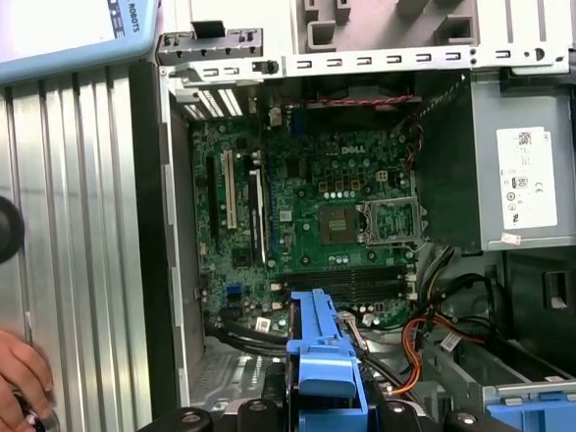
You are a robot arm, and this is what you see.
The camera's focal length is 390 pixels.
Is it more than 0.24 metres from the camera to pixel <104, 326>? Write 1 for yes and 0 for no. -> 1
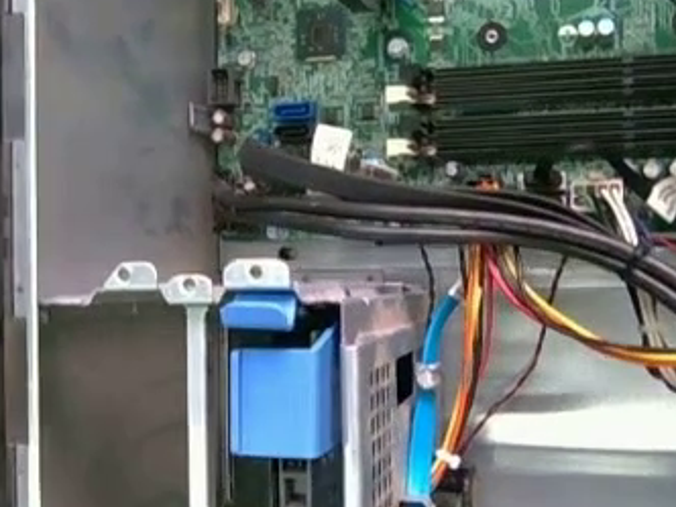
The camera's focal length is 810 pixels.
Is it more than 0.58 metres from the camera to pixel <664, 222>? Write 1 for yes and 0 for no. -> 0
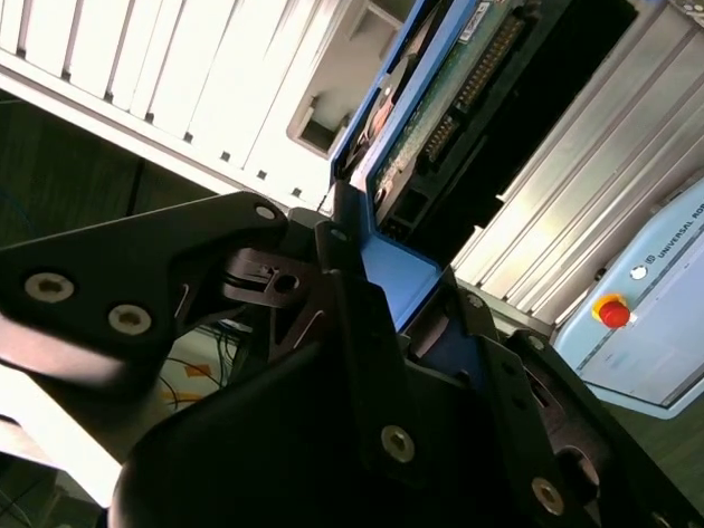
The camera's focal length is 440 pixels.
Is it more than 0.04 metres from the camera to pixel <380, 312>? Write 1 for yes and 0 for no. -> 1
